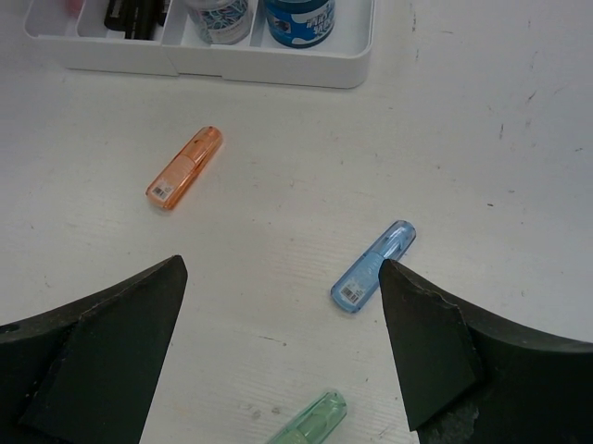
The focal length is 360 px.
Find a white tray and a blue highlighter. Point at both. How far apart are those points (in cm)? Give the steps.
White tray: pixel (81, 43), depth ≈ 32.1 cm
Blue highlighter: pixel (357, 286), depth ≈ 27.4 cm
Offset in the image plane ≈ 31.7 cm
Depth offset = 32.1 − 27.4 = 4.7 cm
Straight-line distance = √(offset in the image plane² + depth offset²) = √(31.7² + 4.7²) = 32.0 cm
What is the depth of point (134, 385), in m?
0.11
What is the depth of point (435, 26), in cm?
34.2
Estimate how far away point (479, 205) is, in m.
0.30
